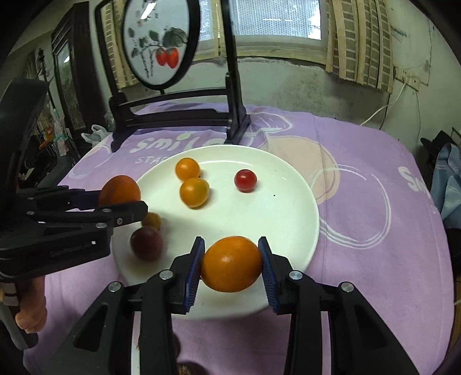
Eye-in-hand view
Estimate the camera-relative 3D coordinates of the dark plum. Units: cm. Axes: x forward, y right, z up.
[16.8, -9.0, -4.8]
